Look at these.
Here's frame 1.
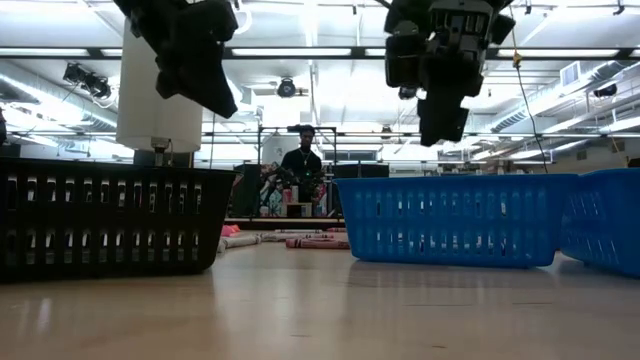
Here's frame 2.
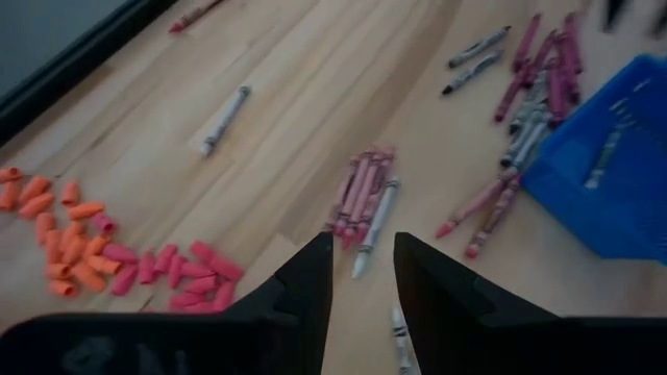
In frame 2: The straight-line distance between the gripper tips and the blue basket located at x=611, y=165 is 31.1 cm.
